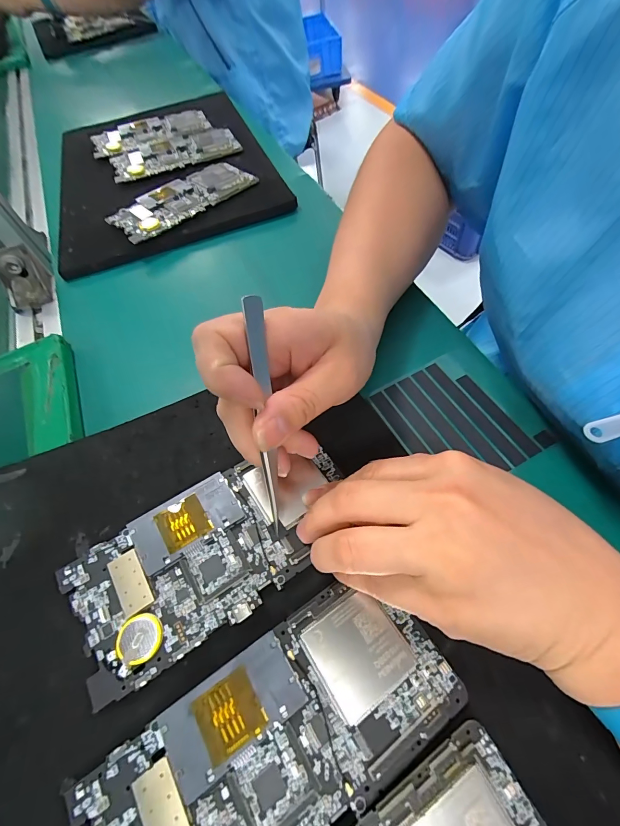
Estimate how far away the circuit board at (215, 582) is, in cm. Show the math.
Opposite edges: (84, 641), (339, 474)
Real size ≈ 16.7 cm
Size in the image = sqrt((339 - 84)^2 + (641 - 474)^2) = 305 px
Focal length ≈ 350 px
Depth = focal length * real size / size in the image = 350 * 16.7 / 305 = 19.2 cm
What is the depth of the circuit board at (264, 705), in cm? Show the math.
Opposite edges: (80, 825), (378, 604)
Real size ≈ 15.7 cm
Size in the image = sqrt((378 - 80)^2 + (825 - 604)^2) = 371 px
Depth = focal length * real size / size in the image = 350 * 15.7 / 371 = 14.8 cm
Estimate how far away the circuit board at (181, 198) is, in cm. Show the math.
Opposite edges: (123, 233), (246, 172)
Real size ≈ 15.1 cm
Size in the image = sqrt((246 - 123)^2 + (233 - 172)^2) = 137 px
Depth = focal length * real size / size in the image = 350 * 15.1 / 137 = 38.6 cm
